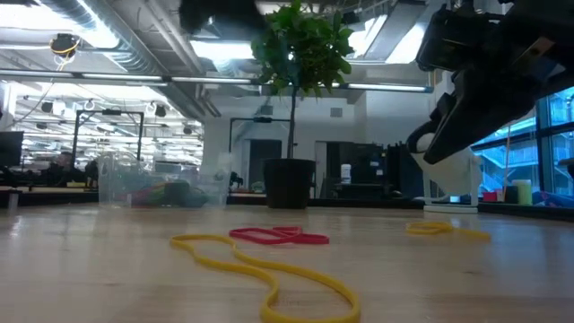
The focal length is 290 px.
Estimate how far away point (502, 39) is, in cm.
24.9
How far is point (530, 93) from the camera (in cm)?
22.5
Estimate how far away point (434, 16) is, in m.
0.274
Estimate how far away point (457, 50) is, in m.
0.274
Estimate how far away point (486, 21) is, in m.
0.253
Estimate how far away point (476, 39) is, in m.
0.258
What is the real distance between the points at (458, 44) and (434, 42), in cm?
2.0
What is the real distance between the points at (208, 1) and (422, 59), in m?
0.224
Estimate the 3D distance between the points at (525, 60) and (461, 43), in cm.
6.3
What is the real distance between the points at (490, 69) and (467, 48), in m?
0.044
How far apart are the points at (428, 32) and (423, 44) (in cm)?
1.2
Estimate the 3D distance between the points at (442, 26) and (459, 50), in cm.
2.9
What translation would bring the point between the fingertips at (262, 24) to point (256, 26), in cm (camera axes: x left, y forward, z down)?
0.6, -0.3, 0.3
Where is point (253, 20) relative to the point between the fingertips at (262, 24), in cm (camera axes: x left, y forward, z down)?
0.8, -0.8, 0.0
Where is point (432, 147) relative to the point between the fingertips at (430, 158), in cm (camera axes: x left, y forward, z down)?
0.3, -0.9, -0.9
